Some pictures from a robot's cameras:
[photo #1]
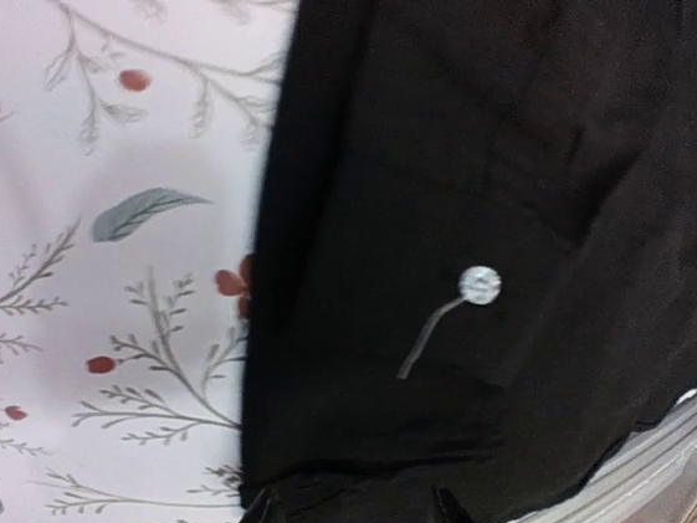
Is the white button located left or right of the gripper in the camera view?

right

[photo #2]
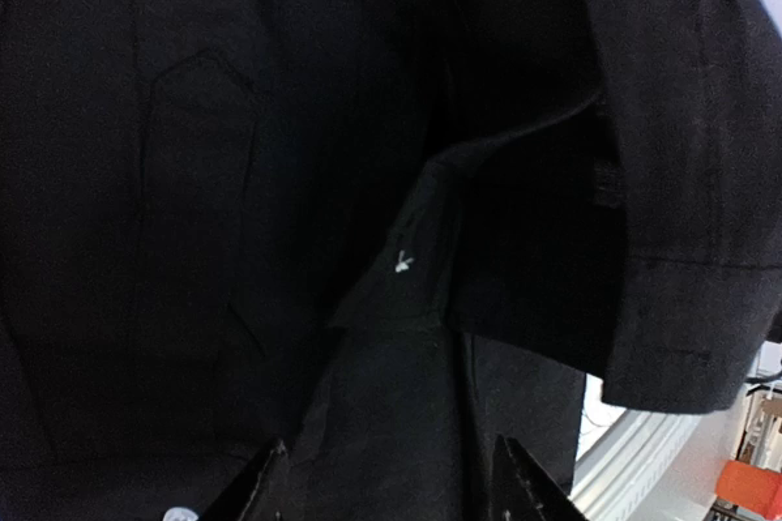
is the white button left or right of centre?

left

